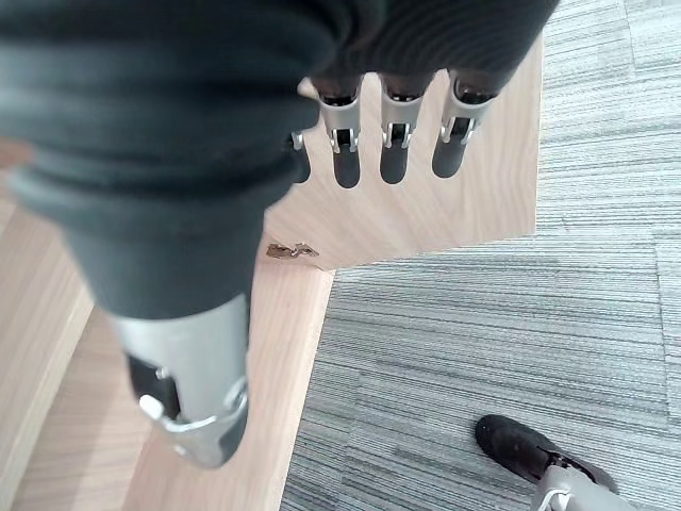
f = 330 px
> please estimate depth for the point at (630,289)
52.3 centimetres
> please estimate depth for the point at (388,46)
6.9 centimetres
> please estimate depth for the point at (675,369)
46.2 centimetres
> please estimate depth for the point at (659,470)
43.1 centimetres
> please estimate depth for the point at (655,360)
47.6 centimetres
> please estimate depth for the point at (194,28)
4.3 centimetres
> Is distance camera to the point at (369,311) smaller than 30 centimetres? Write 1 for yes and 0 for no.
0
